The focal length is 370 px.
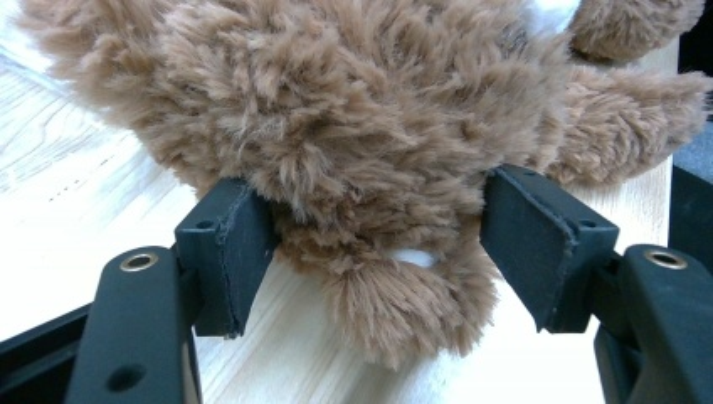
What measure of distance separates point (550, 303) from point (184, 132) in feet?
0.32

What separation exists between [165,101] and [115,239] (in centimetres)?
8.3

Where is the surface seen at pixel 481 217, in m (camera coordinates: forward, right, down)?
(0.108, 0.037, 0.005)

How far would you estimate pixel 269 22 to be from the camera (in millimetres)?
84

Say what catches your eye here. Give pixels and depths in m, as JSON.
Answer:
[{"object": "fur", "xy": [335, 145], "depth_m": 0.090}]

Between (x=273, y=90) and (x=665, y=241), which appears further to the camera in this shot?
(x=665, y=241)

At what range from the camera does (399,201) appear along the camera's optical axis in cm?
9.4

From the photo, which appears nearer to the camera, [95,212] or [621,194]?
[95,212]

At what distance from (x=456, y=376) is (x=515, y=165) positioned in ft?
0.26

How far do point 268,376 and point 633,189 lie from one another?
0.655 feet

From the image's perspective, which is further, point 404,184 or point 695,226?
point 695,226

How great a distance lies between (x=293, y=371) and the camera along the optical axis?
0.13 metres

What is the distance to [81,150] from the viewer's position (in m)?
0.17

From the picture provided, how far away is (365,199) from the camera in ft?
0.31

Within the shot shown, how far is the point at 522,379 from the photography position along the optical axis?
0.437 feet

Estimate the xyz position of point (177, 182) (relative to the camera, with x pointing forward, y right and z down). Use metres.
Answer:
(0.164, -0.081, -0.009)

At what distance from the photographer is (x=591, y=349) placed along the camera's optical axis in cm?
14.2

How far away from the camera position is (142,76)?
0.297 feet
